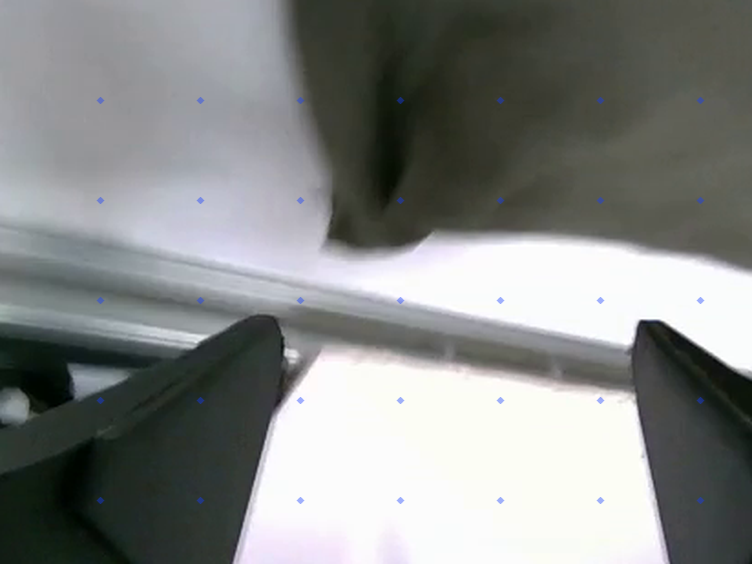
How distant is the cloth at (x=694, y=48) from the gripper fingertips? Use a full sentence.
The gap from the gripper tips to the cloth at (x=694, y=48) is around 0.090 m.
